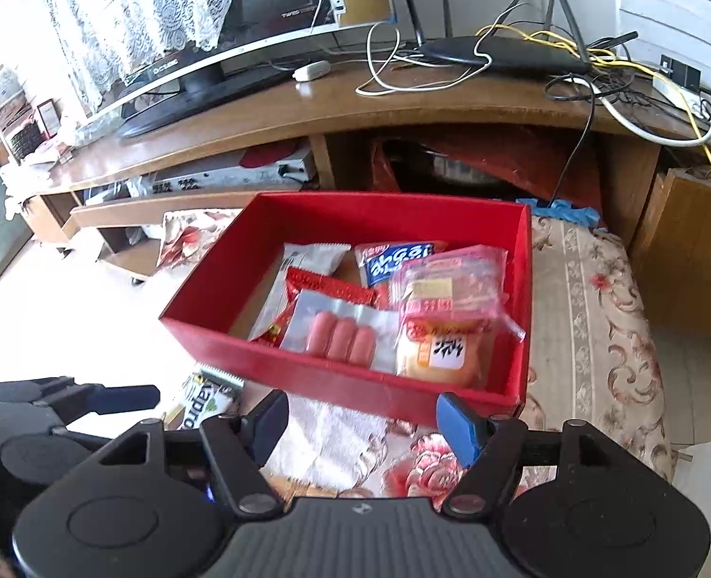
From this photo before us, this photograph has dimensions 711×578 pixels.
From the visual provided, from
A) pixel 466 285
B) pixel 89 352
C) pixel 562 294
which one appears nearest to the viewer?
pixel 466 285

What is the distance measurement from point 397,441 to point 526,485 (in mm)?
98

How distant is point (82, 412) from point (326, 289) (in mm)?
213

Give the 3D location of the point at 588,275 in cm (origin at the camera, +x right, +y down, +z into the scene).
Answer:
(22.4, -1.7, 29.1)

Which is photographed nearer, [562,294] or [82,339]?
[562,294]

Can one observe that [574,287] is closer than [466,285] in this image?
No

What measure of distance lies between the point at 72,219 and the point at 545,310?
1.202 m

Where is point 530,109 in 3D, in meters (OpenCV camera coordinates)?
(0.169, -0.181, 0.289)

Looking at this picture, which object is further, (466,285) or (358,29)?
(358,29)

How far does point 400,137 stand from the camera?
0.425 meters

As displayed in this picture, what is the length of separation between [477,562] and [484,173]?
0.469m

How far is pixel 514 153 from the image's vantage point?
39.6 cm

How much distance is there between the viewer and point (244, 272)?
14.35 inches

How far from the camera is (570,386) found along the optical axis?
23.1 centimetres

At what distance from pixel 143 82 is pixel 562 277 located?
0.838 meters

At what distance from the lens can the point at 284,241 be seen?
409 mm

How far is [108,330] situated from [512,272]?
3.216ft

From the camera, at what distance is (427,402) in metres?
0.204

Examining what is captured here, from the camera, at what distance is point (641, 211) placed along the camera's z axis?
0.362 meters

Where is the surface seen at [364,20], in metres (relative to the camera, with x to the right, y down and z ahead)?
(0.011, -0.404, 0.422)

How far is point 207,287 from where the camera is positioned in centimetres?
31.8

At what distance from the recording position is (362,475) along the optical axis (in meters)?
0.224

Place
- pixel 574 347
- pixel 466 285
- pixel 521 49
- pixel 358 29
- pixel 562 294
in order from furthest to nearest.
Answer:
1. pixel 358 29
2. pixel 521 49
3. pixel 562 294
4. pixel 574 347
5. pixel 466 285
